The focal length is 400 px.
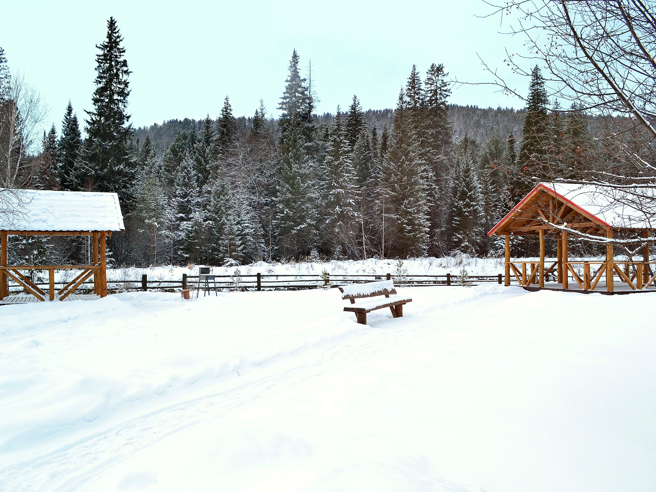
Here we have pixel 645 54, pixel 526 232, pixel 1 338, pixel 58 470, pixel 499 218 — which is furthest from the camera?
pixel 499 218

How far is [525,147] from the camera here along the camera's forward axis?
1010 inches

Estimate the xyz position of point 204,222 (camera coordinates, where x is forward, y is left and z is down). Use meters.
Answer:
(32.28, 9.96, -1.95)

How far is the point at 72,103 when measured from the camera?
35.2 meters

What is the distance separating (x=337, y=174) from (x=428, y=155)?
31.2 feet

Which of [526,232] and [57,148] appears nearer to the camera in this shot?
[526,232]

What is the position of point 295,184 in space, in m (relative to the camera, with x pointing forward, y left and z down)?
(33.18, 2.71, -5.12)

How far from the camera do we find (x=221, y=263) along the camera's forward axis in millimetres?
30139

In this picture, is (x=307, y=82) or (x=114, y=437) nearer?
(x=114, y=437)

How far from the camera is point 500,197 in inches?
1383

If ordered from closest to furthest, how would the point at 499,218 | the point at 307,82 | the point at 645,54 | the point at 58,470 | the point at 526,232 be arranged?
1. the point at 645,54
2. the point at 58,470
3. the point at 526,232
4. the point at 499,218
5. the point at 307,82

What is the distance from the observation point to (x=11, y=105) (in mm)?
17424

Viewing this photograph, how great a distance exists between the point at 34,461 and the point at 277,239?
98.8 feet

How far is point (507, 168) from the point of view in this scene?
3345 mm

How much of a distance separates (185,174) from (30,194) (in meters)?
25.3

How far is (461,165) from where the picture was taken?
108 ft

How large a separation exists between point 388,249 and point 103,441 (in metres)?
29.3

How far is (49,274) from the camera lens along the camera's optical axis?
1287 centimetres

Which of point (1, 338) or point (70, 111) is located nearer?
point (1, 338)

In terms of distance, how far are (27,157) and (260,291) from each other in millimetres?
15434

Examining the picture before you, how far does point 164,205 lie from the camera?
33.1 meters

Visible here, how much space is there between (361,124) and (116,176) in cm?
2304

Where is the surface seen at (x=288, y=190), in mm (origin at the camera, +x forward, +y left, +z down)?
(33031, 3292, -4569)
